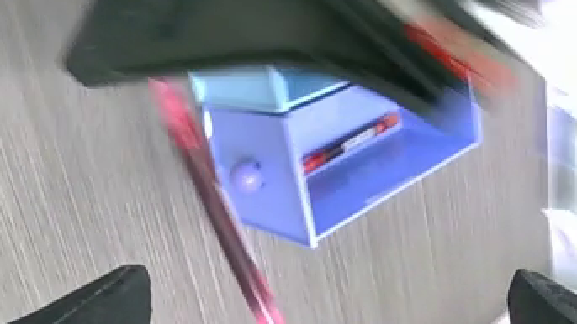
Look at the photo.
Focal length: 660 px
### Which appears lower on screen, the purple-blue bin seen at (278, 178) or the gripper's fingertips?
the gripper's fingertips

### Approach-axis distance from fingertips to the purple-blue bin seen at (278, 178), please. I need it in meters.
0.152 metres

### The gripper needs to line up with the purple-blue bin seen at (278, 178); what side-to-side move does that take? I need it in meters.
0.030 metres left

